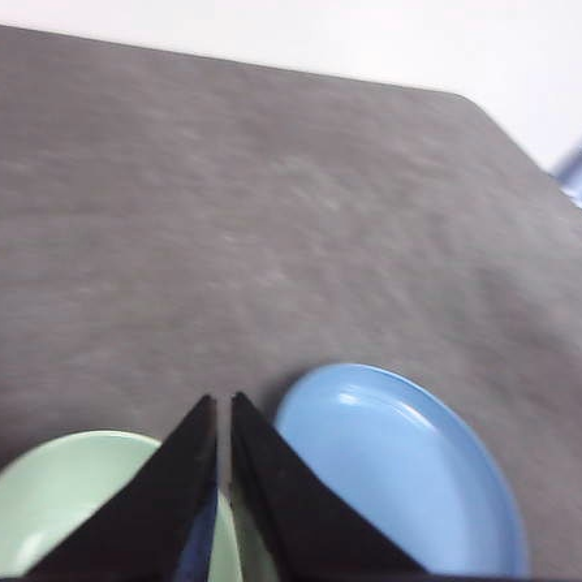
Query: Which horizontal and vertical shift centers the end effector on the bowl at (67, 504) in m? No need to be exact.
Result: left 0.09 m, down 0.16 m
Query: how far left-right is the plate at (405, 464) relative to the hand
Use m. No need to be exact.
Result: right 0.14 m
Query: I'd like to know the vertical offset, gripper frame, from my fingers' line to the plate at (405, 464). Use m. No need to be exact.
Result: down 0.23 m
Query: Tell me the distance from the viewpoint to the plate at (405, 464). Use m. No need to be exact.
Result: 0.45 m
